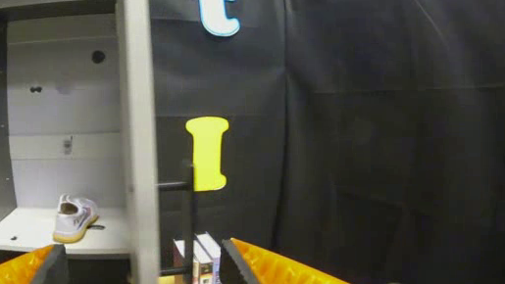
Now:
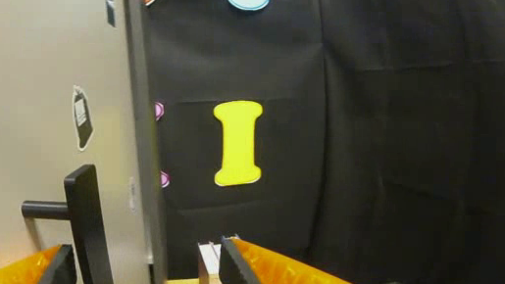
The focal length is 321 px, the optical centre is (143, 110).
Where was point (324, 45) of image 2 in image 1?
[287, 69]
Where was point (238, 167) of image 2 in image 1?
[207, 175]
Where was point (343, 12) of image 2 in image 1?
[306, 39]
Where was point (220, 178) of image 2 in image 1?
[190, 185]
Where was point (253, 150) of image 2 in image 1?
[220, 160]
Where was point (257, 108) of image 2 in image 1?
[224, 123]
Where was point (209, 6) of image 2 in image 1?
[186, 31]
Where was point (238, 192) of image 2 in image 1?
[206, 197]
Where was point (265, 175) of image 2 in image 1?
[230, 183]
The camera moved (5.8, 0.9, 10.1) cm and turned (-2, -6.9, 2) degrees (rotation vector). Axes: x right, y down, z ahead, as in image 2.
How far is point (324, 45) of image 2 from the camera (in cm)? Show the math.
Same point in image 1: (287, 69)
Lens distortion: too large to triangulate
Depth ~ 89.3 cm
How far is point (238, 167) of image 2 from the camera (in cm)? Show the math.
Same point in image 1: (207, 175)
Lens distortion: too large to triangulate
Depth ~ 90.6 cm
